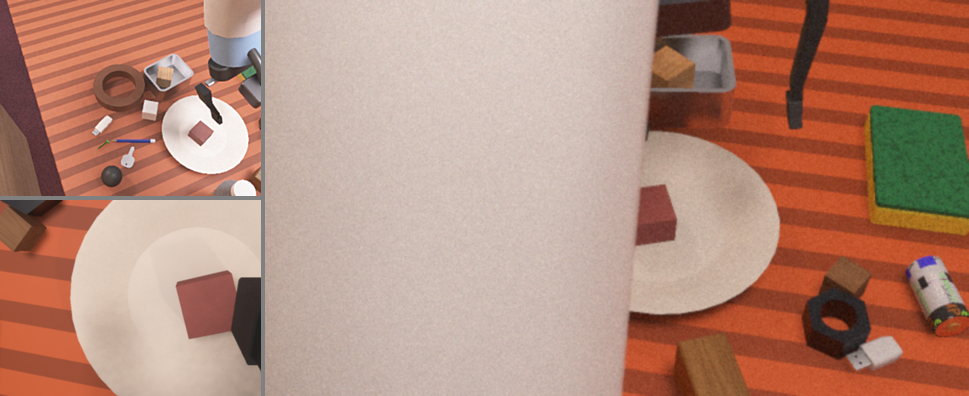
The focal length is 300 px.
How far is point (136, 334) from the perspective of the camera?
0.23 meters

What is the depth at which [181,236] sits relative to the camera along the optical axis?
207 mm

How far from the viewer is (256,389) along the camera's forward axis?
0.675 feet

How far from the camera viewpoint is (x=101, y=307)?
0.719 feet

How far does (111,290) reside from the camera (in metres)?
0.22

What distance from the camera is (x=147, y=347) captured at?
0.23 meters

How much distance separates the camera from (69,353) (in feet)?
0.80

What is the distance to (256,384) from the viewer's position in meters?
0.21

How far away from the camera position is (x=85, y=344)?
0.22 metres
